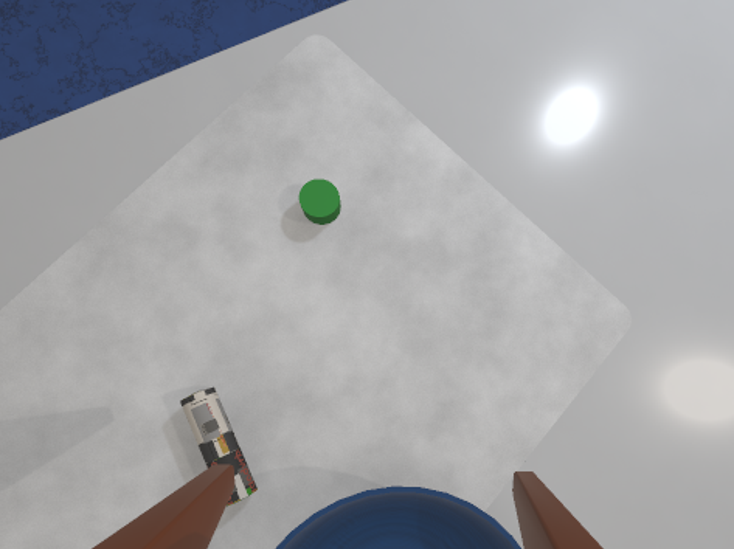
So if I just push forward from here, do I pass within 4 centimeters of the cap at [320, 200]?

no

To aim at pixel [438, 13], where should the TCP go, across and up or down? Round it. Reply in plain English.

The move is 3 centimeters right and 20 centimeters up.

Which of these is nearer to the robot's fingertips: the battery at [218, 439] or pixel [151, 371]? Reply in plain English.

It would be the battery at [218, 439].

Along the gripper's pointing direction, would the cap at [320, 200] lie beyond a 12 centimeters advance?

yes

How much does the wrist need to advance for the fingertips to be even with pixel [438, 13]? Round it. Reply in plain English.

Looks like 30 centimeters.

